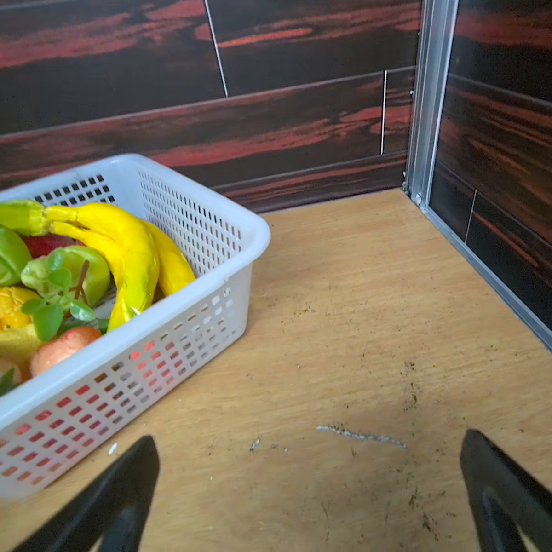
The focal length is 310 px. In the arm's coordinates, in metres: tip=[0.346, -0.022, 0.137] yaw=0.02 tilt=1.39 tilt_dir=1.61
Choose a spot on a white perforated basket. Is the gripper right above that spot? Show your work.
White perforated basket: at (10, 449)
Where the gripper would land: below the picture
Gap right in the picture: about -0.170 m
Gap up in the picture: about 0.038 m
Picture right, in the arm's axes = (cos(yaw), sin(yaw)) = (cos(0.02), sin(0.02)) = (1.000, 0.020)
Picture up, in the arm's axes = (-sin(yaw), cos(yaw)) = (-0.020, 1.000)
Move = gap right * picture right + gap up * picture up = -0.170 * (1.000, 0.020) + 0.038 * (-0.020, 1.000) = (-0.171, 0.035) m
Goal = tip + move = (0.346, -0.022) + (-0.171, 0.035) = (0.175, 0.013) m
Length of the move = sqrt((-0.171)^2 + 0.035^2) = 0.175 m
Lined up (within 0.02 m)? 0.175 >= 0.02, so no
